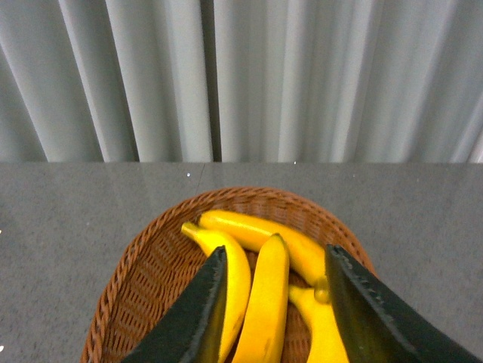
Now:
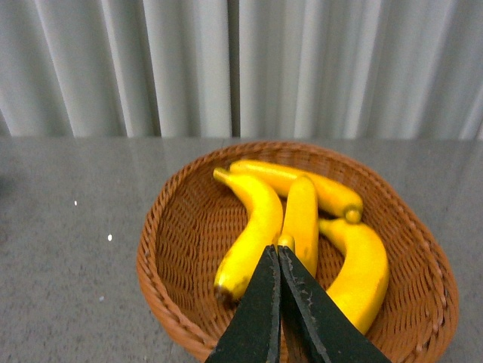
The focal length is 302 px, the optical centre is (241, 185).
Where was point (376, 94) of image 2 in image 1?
[364, 117]
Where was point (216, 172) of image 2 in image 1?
[184, 227]
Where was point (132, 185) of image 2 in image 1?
[101, 230]
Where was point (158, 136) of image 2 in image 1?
[136, 161]
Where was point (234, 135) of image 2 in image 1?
[215, 160]
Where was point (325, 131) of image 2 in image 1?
[311, 154]
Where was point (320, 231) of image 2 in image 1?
[290, 301]
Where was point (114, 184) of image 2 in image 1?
[83, 228]
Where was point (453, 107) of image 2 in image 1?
[445, 129]
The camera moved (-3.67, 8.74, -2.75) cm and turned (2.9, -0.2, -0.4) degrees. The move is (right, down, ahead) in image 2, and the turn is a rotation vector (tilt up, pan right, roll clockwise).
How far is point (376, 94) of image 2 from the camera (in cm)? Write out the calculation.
Same point in image 1: (364, 117)
Lens distortion: small
With the camera's turn undone = (364, 117) rotated by (-2.9, 0.2, 0.4) degrees = (364, 134)
Shift in y = 134 - 94 = 40 px
Pixels from centre = 134 - 185 = -51 px
Depth = (focal length × move down - pixels from centre × move ahead) / shift = (302 × 8.74 - (-51) × (-2.75)) / 40 = (2639.48 - 140.25) / 40 = 2499.23 / 40 = 62.5 cm
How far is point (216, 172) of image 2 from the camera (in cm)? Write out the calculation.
Same point in image 1: (184, 227)
Lens distortion: small
With the camera's turn undone = (184, 227) rotated by (-2.9, 0.2, 0.4) degrees = (184, 242)
Shift in y = 242 - 172 = 70 px
Pixels from centre = 242 - 185 = 57 px
Depth = (focal length × move down - pixels from centre × move ahead) / shift = (302 × 8.74 - 57 × (-2.75)) / 70 = (2639.48 - (-156.75)) / 70 = 2796.23 / 70 = 39.9 cm
